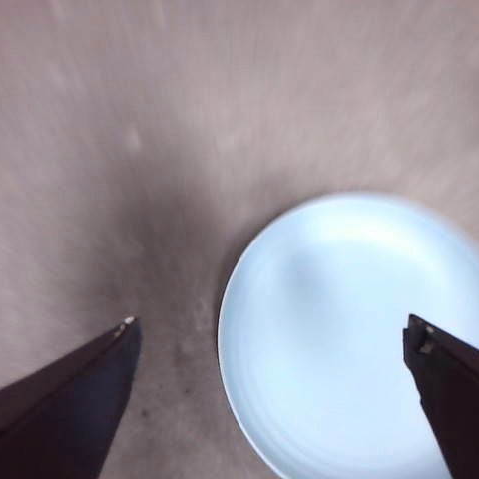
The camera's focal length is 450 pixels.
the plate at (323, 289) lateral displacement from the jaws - right 3.6 cm
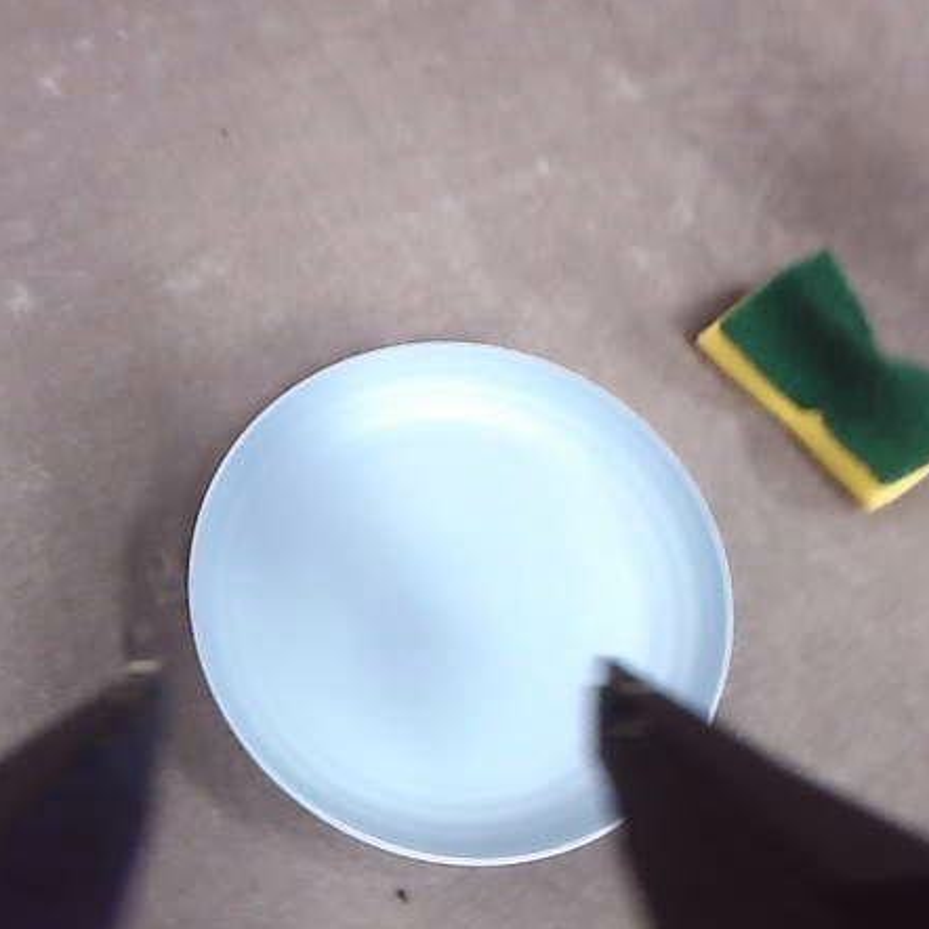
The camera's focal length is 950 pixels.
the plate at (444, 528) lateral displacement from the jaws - right 2.6 cm
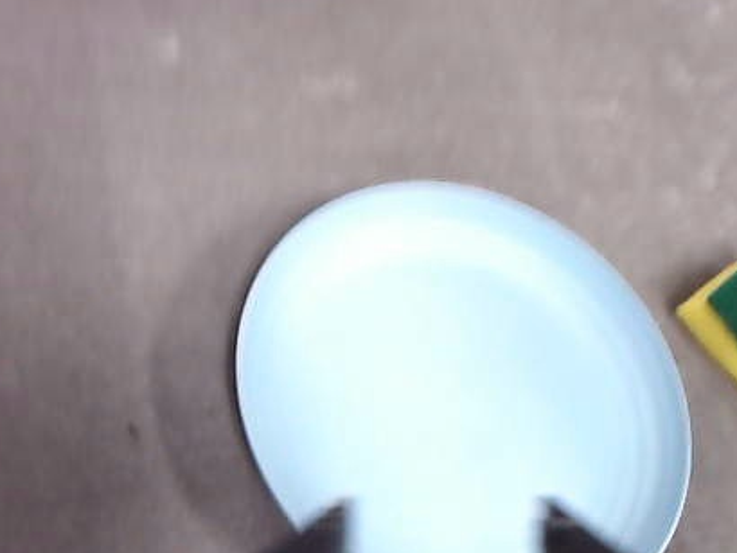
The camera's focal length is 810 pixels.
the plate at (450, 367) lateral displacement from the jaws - right 0.2 cm
